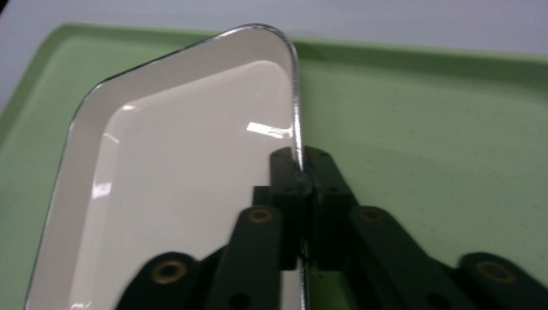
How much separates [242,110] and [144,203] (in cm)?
7.2

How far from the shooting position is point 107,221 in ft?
0.518

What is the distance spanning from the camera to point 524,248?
80 mm

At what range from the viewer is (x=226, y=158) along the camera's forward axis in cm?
12.5

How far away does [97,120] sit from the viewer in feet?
0.579

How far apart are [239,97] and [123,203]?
0.090 metres

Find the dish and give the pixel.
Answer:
[181,180]

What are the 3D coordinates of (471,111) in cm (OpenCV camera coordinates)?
(6.8, -1.5, 9.5)

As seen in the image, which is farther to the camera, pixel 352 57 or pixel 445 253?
pixel 352 57

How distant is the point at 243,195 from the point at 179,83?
89 mm

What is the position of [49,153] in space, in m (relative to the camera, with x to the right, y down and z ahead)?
(-0.173, -0.001, 0.215)

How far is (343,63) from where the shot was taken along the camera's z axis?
120 mm

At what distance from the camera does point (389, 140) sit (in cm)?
10.5

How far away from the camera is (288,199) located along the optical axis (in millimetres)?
73

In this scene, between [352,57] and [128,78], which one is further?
[128,78]

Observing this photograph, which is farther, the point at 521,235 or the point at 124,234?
the point at 124,234

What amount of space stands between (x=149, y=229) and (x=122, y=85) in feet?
0.296

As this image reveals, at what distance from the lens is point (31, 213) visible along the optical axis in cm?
20.3
